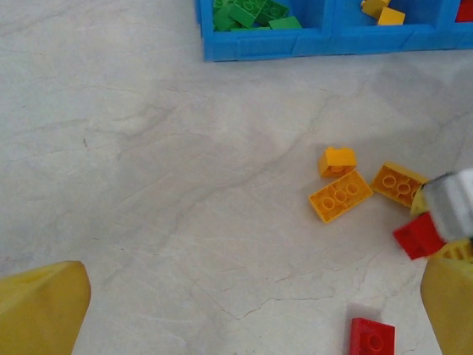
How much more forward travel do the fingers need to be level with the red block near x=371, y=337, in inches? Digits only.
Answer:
4.6
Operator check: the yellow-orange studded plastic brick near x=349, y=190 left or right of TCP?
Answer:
right
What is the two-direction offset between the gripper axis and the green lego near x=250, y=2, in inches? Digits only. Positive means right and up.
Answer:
[-0.1, 2.3]
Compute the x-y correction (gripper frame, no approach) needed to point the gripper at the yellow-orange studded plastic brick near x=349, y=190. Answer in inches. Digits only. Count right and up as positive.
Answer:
[4.0, -4.5]
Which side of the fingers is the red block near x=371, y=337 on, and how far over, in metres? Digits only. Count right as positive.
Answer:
0.103
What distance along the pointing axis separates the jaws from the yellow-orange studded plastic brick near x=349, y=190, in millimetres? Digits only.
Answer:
225
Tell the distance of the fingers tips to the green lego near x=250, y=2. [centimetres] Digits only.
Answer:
39.2
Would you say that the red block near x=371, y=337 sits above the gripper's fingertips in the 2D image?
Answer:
no
